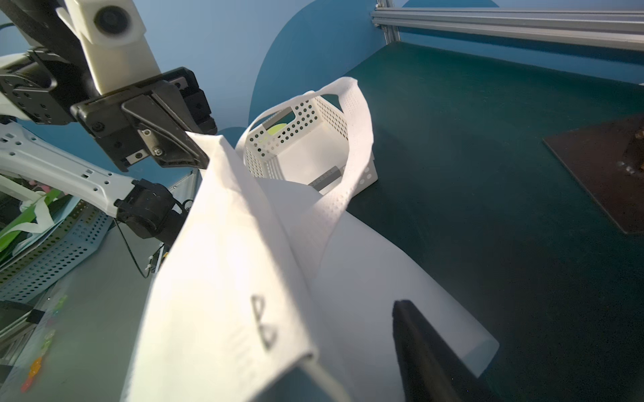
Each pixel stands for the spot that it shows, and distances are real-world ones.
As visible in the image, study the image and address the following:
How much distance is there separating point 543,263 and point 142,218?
594 millimetres

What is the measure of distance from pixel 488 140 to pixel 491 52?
0.826 feet

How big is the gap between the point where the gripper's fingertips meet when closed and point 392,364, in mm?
59

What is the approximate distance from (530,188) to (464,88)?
253 mm

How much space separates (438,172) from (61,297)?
3.284 ft

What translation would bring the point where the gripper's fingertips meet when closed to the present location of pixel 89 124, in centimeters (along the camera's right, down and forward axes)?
(-17.7, -9.7, 7.2)

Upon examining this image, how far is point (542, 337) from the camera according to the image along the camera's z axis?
20.2 centimetres

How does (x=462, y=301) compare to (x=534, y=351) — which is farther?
(x=462, y=301)

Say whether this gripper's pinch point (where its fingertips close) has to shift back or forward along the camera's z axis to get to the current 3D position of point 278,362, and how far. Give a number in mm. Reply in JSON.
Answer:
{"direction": "back", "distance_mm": 48}

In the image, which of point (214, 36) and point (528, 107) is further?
point (214, 36)

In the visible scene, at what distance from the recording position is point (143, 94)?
17.9 centimetres

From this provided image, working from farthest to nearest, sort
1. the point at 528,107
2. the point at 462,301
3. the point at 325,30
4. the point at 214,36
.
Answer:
the point at 325,30 > the point at 214,36 > the point at 528,107 > the point at 462,301

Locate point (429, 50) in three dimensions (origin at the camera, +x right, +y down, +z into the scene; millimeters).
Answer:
(291, -355, 610)

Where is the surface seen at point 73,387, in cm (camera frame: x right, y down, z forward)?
(-44.7, 33.1, 40.7)

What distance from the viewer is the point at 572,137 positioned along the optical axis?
298mm

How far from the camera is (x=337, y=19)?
0.676 meters

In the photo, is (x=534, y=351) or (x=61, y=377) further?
(x=61, y=377)

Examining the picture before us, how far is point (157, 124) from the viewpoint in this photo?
17.5 centimetres

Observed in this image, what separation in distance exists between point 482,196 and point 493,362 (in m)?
0.180

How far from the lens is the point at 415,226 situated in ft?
1.040

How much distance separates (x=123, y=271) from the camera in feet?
1.897

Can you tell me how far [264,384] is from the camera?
1.78 inches

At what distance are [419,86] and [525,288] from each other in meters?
0.436

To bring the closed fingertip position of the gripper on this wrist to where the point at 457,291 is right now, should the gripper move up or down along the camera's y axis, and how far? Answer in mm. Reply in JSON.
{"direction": "down", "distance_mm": 53}

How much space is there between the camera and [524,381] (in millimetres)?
191

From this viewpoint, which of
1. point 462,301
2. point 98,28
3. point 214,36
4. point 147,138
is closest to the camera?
point 98,28

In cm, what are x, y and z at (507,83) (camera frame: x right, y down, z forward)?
(33.9, -18.2, 41.0)
